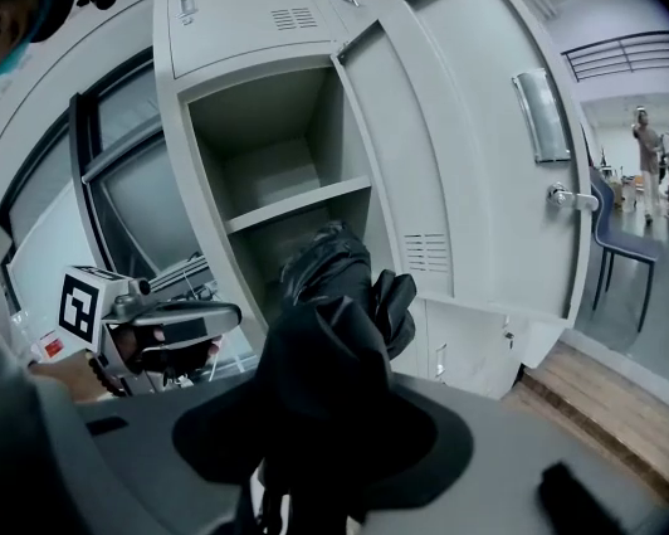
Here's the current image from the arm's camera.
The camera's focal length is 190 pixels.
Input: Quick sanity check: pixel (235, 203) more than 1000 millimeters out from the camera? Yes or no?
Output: no
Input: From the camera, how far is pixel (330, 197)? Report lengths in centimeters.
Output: 31.1 centimeters or so.
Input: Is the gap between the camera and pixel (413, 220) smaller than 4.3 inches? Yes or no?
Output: no
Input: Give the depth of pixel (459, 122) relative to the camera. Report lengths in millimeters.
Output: 163 millimeters from the camera.
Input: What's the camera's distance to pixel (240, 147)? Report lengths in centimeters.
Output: About 49.7 centimeters.
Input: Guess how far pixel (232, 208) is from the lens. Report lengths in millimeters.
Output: I'd estimate 510 millimeters.
